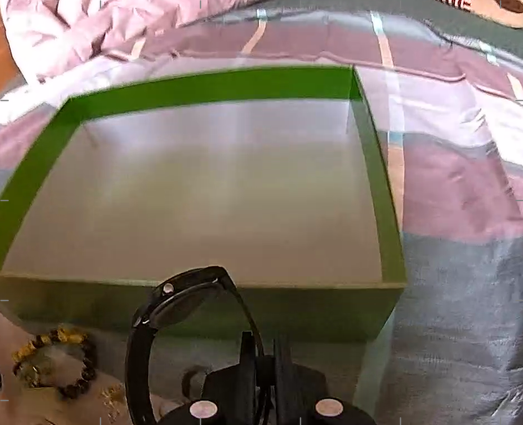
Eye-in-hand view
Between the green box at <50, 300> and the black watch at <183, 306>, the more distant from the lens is the green box.
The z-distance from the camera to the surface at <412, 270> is 21.7 cm.
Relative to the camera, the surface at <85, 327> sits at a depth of 21.0 cm.
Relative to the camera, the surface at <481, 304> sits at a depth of 19.2 cm.
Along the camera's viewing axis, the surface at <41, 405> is 17.4 cm out.
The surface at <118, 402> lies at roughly 17.7 cm from the camera.
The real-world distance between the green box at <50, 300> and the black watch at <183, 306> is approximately 12.1 cm.
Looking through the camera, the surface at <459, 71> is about 40.0 cm away.
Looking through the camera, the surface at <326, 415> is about 6.9 cm away.
